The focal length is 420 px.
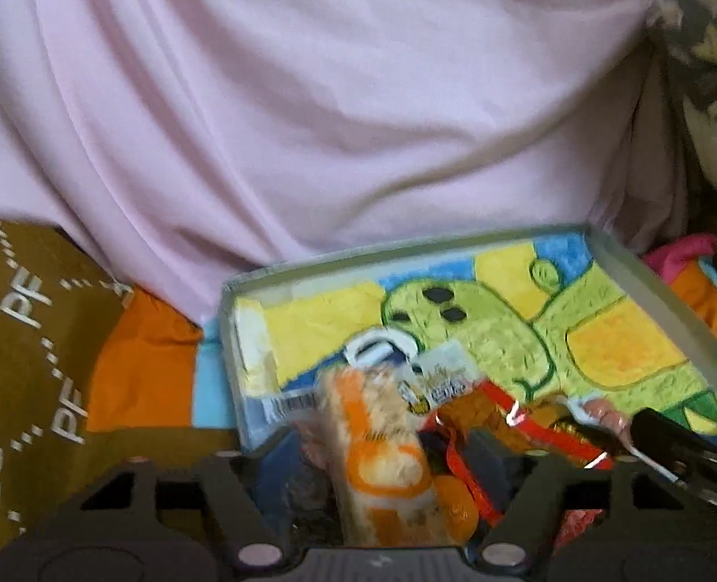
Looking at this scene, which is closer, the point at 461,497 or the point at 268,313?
the point at 461,497

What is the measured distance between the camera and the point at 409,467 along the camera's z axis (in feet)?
0.386

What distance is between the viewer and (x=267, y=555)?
5.6cm

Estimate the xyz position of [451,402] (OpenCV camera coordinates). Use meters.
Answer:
(0.051, 0.060, 0.217)

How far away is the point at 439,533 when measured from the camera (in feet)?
0.342

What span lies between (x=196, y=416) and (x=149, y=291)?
0.100m

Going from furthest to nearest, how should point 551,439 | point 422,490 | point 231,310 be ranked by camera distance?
point 231,310, point 551,439, point 422,490

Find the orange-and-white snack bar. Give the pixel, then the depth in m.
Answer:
(379, 460), 0.119 m

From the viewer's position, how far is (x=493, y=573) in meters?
0.051

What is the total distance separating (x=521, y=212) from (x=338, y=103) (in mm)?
194

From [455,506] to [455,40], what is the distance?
12.91 inches

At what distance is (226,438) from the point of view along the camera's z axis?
0.213 m

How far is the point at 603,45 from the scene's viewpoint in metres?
0.303

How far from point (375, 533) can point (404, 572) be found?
5.8cm

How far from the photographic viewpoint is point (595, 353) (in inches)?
10.84

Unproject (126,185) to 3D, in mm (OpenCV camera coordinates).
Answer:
(-156, -74, 243)

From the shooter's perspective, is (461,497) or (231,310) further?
(231,310)

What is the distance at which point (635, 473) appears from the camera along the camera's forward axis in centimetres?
7.3
